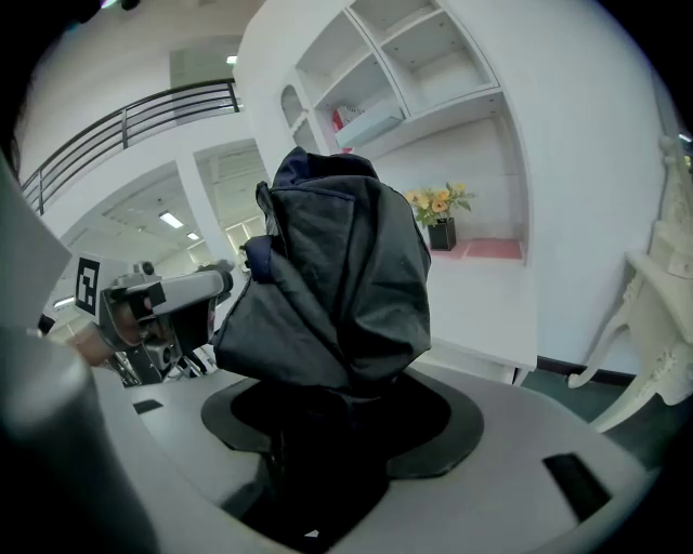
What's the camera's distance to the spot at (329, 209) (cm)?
8.1cm
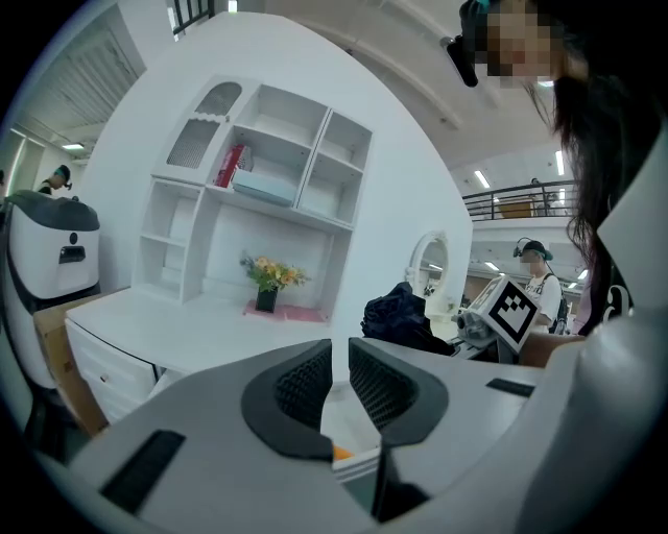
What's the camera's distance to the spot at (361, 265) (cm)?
106.0cm
